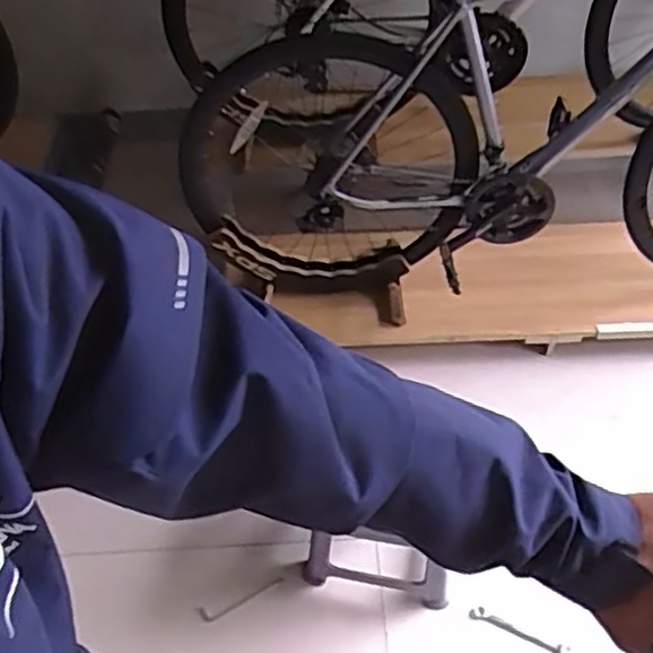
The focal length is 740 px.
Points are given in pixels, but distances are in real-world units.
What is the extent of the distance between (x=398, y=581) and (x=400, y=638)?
10.7 cm

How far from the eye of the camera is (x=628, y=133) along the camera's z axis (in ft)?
6.175

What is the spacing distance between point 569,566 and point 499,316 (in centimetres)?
135.6

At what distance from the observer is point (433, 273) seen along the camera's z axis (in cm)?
182.4

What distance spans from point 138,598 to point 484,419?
1199 mm

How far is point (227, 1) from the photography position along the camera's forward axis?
172.6 cm

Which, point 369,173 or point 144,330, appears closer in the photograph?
point 144,330

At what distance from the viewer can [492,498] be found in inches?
17.86

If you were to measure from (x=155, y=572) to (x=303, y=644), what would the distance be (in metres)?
0.332

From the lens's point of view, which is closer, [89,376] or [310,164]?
[89,376]

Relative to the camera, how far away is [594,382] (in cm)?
177.3

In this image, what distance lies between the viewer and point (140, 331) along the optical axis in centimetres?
31.8

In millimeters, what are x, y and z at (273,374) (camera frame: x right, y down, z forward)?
(-25, 22, 348)

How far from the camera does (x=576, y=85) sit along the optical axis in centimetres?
217.2

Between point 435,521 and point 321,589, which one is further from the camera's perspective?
point 321,589

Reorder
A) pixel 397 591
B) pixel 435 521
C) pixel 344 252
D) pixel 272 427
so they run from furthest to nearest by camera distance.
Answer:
pixel 344 252, pixel 397 591, pixel 435 521, pixel 272 427

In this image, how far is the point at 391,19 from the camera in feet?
5.646

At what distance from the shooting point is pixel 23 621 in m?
0.305

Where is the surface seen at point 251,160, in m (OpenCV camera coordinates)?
(-0.181, -0.398, 1.779)

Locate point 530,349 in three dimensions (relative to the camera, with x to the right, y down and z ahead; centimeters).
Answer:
(49.9, 5.6, 182.4)

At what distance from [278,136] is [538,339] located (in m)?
0.815

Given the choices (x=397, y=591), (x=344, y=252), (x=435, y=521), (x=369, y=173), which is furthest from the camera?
(x=344, y=252)

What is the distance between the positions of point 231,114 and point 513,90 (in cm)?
94.1
